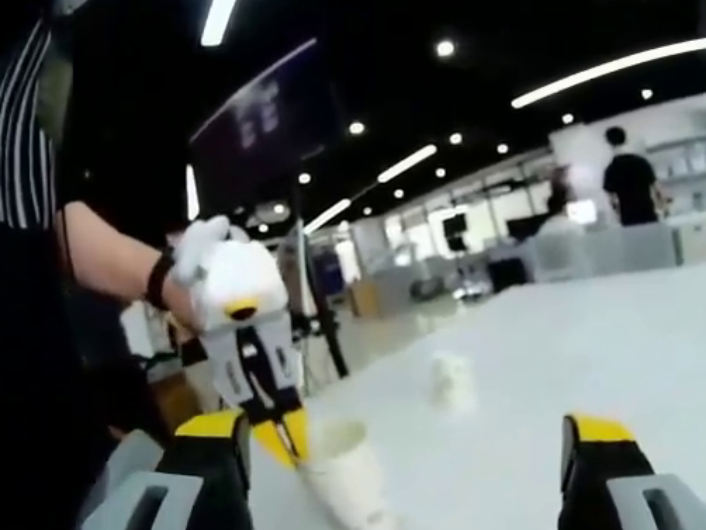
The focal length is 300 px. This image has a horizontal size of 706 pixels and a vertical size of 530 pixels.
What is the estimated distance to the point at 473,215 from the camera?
5.38 m

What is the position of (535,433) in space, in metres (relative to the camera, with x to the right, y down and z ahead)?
(0.213, 0.205, 0.268)

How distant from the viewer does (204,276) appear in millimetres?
196

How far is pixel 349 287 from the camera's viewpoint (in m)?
5.55

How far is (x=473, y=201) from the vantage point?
5354 mm

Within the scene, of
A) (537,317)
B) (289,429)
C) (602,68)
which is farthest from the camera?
(602,68)

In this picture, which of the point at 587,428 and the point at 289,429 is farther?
the point at 289,429

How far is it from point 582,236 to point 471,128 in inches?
152.89

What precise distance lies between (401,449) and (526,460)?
172 millimetres

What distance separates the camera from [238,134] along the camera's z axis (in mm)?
767

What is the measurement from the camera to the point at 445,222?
4868 mm

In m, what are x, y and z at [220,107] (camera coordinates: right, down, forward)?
(-0.441, -0.498, 0.788)

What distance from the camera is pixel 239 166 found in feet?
2.57

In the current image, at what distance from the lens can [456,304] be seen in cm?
485.4

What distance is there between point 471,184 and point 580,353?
18.186ft

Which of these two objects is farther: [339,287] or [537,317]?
[339,287]

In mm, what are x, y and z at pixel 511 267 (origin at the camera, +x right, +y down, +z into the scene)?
(2383, 17, 4079)

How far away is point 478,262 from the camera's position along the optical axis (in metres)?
5.21

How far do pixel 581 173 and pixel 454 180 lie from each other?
290.0 cm

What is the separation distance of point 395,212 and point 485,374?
5247 millimetres

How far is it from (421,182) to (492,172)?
1.46 m

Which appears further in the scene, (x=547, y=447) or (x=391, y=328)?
(x=391, y=328)

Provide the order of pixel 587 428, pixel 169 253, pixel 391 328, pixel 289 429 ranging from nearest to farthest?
pixel 587 428, pixel 289 429, pixel 169 253, pixel 391 328
